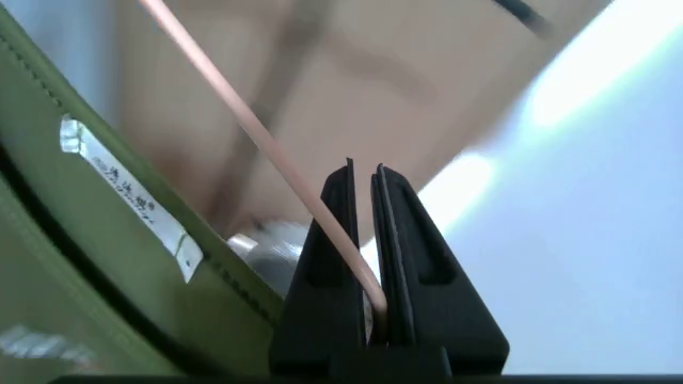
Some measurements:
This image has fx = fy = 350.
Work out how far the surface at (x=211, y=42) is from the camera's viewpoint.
Depth: 774 mm.
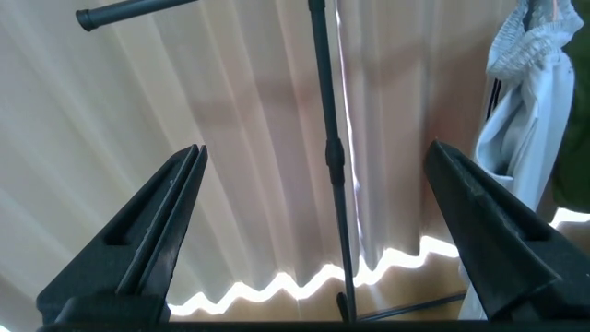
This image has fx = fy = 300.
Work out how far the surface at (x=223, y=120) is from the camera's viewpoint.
Depth: 783 mm.
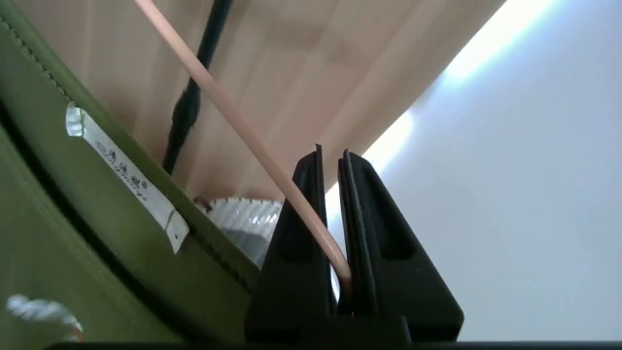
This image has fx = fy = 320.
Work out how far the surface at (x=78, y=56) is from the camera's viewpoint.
Depth: 643 mm.
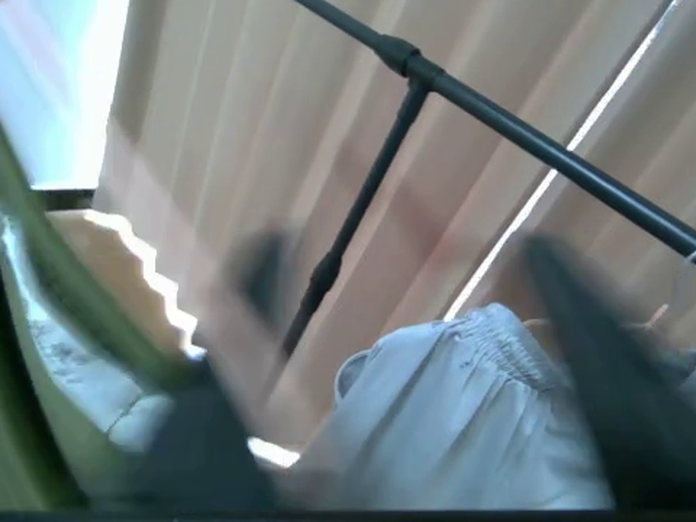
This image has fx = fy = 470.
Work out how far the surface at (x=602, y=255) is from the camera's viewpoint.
Depth: 666 mm.
